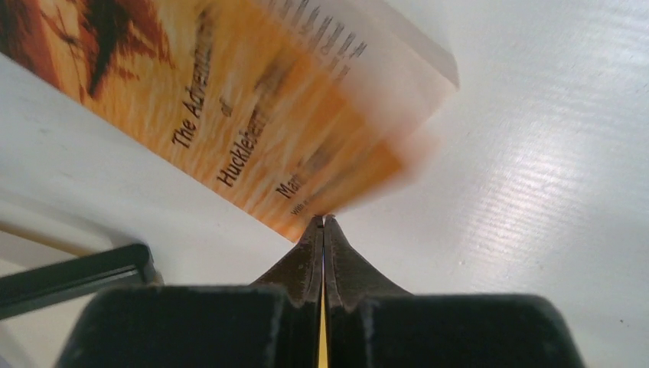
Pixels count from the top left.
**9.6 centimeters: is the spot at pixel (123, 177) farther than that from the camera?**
Yes.

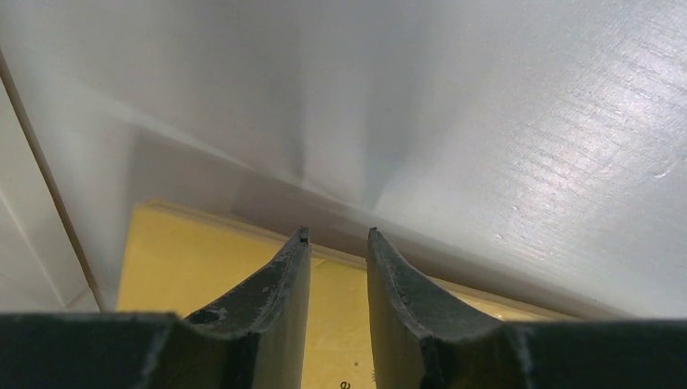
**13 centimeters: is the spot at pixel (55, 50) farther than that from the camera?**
Yes.

